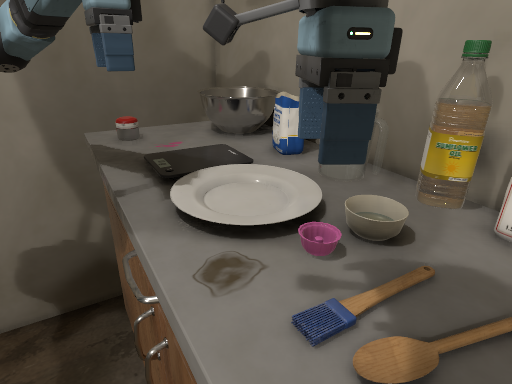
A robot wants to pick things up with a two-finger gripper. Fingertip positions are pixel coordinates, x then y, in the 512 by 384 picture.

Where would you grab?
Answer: [[361, 289], [388, 310]]

